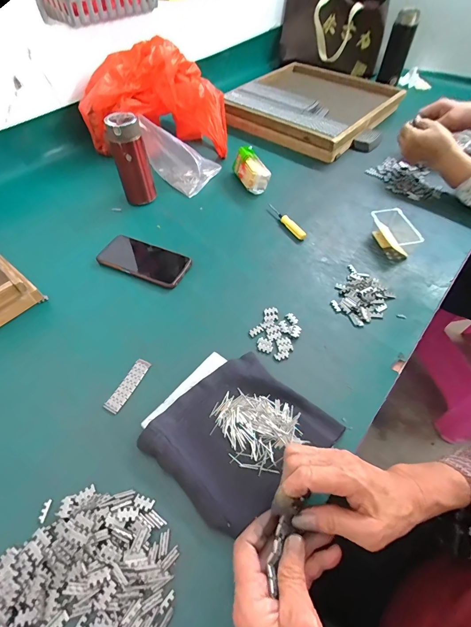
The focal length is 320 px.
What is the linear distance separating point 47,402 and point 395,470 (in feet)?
1.508

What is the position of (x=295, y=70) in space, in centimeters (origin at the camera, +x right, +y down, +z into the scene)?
(19.2, -77.2, 100.3)

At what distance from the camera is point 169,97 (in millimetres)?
718

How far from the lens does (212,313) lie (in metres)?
0.503

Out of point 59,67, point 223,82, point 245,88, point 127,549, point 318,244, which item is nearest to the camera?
point 127,549

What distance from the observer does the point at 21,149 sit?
737 mm

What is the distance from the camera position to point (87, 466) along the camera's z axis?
14.86 inches

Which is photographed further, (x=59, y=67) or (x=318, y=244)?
(x=59, y=67)

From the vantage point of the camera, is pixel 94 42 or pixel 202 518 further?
pixel 94 42

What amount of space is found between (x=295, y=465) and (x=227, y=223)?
0.477 meters

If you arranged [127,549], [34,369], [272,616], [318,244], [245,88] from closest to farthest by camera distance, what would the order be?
1. [272,616]
2. [127,549]
3. [34,369]
4. [318,244]
5. [245,88]

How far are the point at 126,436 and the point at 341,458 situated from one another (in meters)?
0.259

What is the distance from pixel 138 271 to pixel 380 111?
745mm

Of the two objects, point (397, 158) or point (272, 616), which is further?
point (397, 158)

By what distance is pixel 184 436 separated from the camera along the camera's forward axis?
14.71 inches

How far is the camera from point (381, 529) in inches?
10.14

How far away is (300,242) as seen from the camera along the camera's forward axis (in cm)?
60.1

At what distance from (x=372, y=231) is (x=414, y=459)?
2.554ft

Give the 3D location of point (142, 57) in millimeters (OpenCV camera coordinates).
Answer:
(-207, -571, 703)

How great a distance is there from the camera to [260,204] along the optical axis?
0.671m

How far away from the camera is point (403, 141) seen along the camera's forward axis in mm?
669

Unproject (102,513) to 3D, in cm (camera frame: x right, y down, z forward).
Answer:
(-14.2, 21.3, 33.5)

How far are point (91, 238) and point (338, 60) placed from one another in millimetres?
1004
